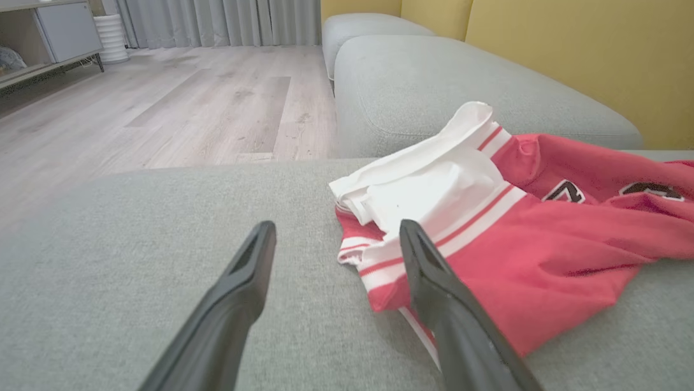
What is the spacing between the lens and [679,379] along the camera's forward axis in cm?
15.6

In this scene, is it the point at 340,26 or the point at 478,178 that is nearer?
the point at 478,178

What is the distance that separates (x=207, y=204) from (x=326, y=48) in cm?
201.2

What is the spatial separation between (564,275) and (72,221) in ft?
1.321

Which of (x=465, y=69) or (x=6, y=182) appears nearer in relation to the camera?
(x=465, y=69)

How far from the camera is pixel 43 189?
0.957m

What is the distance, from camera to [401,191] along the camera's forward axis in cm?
22.6

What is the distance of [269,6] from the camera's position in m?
3.069

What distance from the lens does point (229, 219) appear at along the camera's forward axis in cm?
26.9

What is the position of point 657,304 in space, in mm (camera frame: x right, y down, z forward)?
(198, 69, 192)

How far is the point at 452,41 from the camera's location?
1297mm

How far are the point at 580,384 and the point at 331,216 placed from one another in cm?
19.2

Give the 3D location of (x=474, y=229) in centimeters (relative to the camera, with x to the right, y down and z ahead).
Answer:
(9.1, 2.5, 22.4)

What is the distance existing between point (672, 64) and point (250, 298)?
0.891m

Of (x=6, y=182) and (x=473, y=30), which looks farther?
(x=473, y=30)

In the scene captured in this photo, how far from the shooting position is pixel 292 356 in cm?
16.4

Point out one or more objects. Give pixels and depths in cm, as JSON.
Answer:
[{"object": "garment", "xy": [533, 242], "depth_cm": 20.6}]

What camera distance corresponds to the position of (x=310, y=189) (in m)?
0.312
